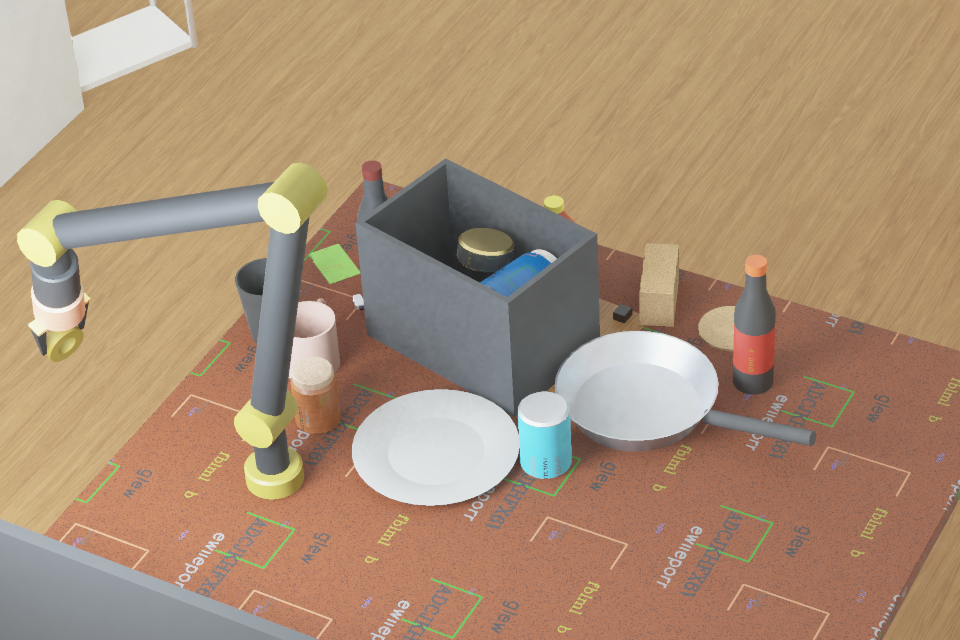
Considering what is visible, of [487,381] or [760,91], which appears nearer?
[487,381]

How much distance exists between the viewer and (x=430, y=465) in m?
3.700

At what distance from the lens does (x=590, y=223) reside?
5173mm

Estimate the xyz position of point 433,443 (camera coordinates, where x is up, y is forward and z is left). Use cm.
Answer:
(-18.1, 373.5, 6.8)

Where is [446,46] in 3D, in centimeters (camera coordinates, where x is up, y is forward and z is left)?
(60.7, 567.6, 7.4)

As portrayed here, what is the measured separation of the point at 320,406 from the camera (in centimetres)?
372.7

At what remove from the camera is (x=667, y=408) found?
3.767 meters

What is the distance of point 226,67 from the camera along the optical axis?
18.557 feet

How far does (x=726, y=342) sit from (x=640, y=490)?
341mm

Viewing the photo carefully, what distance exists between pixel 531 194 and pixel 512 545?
69.93 inches

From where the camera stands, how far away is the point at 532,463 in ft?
11.990

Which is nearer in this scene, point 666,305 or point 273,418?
point 273,418

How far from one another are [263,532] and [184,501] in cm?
13.7

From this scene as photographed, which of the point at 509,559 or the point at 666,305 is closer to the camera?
the point at 509,559

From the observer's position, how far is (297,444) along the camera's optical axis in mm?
3753

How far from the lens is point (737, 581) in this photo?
11.490 feet

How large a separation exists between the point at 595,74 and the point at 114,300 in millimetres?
1205
